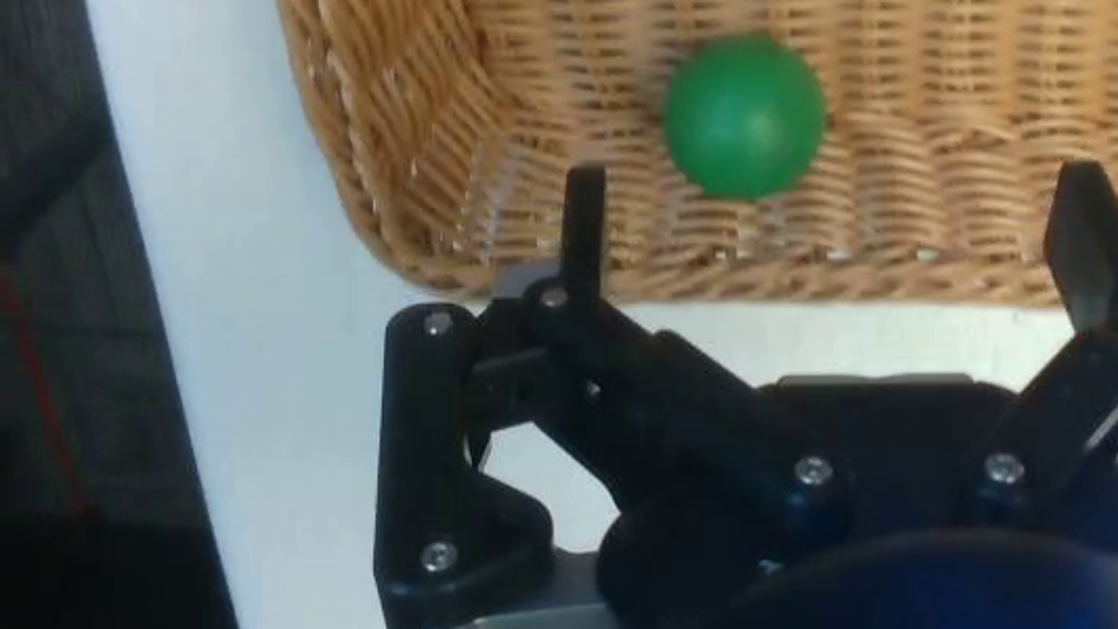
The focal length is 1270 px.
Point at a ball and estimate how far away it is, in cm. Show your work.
Pixel: (743, 110)
Endpoints: (663, 116), (825, 116)
Apparent size = 825 − 663 = 162 px
Real size ≈ 4.4 cm
Distance = focal length × real size / apparent size = 1270 × 4.4 / 162 = 34.5 cm
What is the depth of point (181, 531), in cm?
160.3
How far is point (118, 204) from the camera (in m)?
1.329
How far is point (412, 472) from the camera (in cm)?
15.6
